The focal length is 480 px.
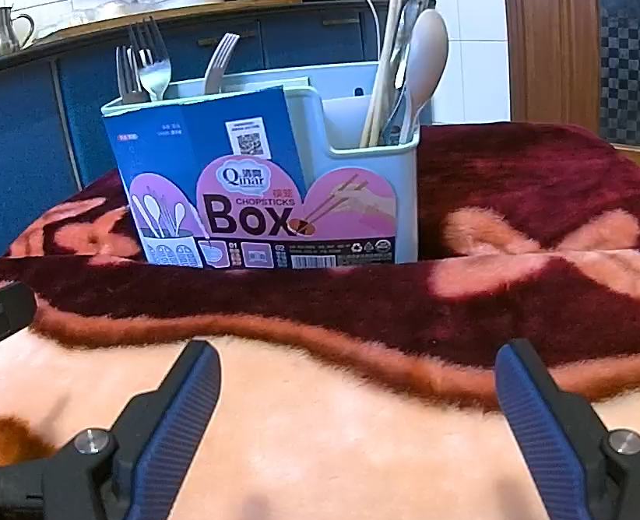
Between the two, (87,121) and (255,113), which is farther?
(87,121)

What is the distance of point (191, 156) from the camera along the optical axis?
0.830 feet

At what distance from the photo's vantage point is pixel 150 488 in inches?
2.93

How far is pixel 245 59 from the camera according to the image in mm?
942

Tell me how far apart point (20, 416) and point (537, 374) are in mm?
217

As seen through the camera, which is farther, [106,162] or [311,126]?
[106,162]

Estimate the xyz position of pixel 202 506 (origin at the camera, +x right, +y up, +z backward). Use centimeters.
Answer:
(-4.0, -8.3, -14.3)

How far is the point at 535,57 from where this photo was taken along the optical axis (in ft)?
4.195

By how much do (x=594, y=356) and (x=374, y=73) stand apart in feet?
0.676

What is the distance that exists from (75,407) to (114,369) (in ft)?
0.096

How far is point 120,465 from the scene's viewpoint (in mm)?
73

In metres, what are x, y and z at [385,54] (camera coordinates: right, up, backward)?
(0.038, 0.121, -0.263)

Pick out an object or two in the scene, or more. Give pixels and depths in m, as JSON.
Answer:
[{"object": "light-blue utensil holder", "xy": [378, 181], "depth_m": 0.251}, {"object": "pale spoon", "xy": [425, 57], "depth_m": 0.237}]

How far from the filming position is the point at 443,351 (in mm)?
198

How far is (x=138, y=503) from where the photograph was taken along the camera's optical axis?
0.227 ft

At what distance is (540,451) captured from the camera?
84 millimetres

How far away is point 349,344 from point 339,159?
3.81 inches

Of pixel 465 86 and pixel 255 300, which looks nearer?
pixel 255 300
